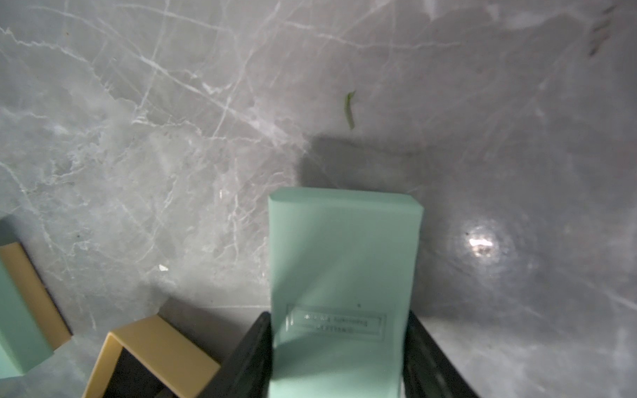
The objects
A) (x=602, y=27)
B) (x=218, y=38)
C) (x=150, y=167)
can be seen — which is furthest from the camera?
(x=150, y=167)

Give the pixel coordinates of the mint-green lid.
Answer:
(343,246)

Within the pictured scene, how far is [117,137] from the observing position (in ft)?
0.414

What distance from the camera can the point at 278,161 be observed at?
102 mm

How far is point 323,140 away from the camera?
0.094 meters

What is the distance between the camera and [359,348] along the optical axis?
8.3 cm

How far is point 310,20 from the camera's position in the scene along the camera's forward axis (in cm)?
8.4

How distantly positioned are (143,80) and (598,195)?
7.21 inches

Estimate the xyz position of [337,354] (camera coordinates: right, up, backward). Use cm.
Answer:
(0.7, -5.1, -8.5)

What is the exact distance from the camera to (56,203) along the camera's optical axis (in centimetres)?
15.5

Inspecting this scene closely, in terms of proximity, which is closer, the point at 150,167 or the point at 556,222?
the point at 556,222

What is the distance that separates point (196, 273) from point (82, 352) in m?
0.140

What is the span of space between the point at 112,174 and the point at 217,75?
8.5 centimetres

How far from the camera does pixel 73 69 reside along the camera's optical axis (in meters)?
0.124

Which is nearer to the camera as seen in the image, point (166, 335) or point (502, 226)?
point (502, 226)

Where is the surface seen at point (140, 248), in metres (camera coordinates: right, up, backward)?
(-0.102, -0.026, -0.142)

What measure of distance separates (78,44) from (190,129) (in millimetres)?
71

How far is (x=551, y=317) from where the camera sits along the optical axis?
8.4 centimetres
